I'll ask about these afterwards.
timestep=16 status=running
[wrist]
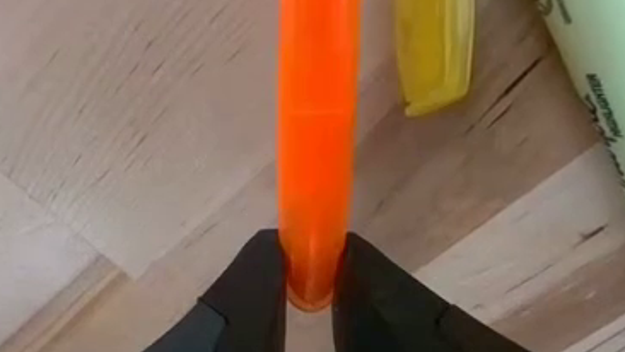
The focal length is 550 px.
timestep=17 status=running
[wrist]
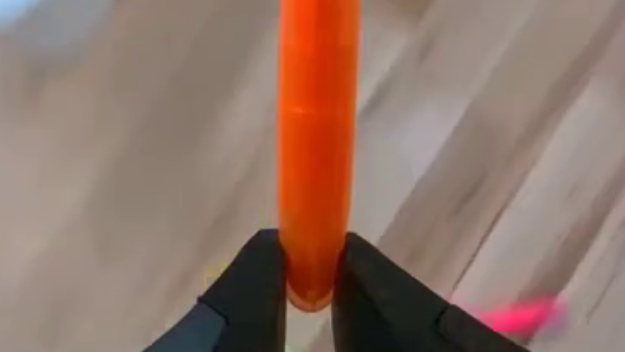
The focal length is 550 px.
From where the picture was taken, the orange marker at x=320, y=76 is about 84mm away.
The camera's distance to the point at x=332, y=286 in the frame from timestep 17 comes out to 98mm.
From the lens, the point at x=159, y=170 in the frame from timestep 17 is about 271mm away.
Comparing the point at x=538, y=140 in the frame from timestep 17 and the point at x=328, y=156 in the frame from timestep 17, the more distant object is the point at x=538, y=140 in the frame from timestep 17.
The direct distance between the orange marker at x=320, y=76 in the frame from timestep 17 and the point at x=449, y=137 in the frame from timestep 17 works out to 213mm.
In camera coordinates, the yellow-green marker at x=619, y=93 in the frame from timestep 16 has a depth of 106mm.
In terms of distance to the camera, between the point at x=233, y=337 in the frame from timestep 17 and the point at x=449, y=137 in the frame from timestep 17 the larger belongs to the point at x=449, y=137 in the frame from timestep 17.
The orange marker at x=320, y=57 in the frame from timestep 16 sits 83mm from the camera.
